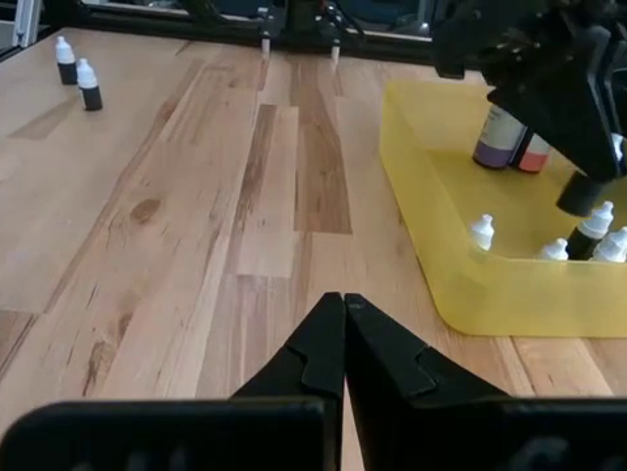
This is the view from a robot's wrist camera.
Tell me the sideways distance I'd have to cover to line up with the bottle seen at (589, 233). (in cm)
18 cm right
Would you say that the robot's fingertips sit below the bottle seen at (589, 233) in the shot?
yes
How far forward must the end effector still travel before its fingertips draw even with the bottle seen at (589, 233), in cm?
about 16 cm
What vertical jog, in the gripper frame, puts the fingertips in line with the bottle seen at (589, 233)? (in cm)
4 cm down
